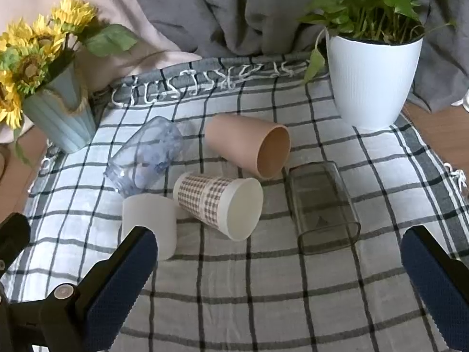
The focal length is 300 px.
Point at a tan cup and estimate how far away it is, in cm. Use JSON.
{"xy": [248, 145], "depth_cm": 35.7}
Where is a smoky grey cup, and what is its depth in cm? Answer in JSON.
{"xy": [322, 207], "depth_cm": 35.2}
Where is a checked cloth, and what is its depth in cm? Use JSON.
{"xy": [255, 332], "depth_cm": 25.1}
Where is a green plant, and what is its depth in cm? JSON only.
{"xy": [375, 68], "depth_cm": 35.0}
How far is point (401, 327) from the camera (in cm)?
23.5
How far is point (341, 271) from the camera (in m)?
0.290
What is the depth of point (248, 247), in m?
0.323
